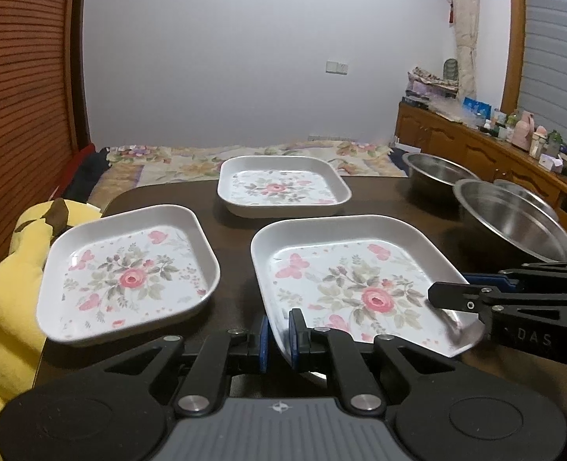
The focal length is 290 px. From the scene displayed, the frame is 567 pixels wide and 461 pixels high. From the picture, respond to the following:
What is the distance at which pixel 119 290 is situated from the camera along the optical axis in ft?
0.669

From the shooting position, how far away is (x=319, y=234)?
0.225 metres

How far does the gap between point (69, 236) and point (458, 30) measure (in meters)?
2.551

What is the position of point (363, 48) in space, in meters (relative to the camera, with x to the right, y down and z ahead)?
(0.602, -1.393, 1.847)

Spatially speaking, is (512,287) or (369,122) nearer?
(512,287)

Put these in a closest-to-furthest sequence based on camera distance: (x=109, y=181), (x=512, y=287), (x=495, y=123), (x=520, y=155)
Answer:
(x=512, y=287) < (x=109, y=181) < (x=520, y=155) < (x=495, y=123)

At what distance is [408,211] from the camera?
13.66 inches

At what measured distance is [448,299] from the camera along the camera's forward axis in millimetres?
168

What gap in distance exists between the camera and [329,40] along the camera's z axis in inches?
70.34

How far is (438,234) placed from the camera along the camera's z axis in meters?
0.308

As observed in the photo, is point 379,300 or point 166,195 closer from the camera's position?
point 379,300

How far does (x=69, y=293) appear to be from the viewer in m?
0.194

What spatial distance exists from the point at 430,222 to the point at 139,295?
327mm

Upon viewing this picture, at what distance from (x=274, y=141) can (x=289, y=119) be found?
0.203 m

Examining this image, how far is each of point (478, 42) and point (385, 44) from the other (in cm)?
77.6

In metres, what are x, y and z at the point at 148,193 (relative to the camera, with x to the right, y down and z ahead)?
(-0.175, -0.050, 0.348)

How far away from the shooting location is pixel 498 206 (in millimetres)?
311
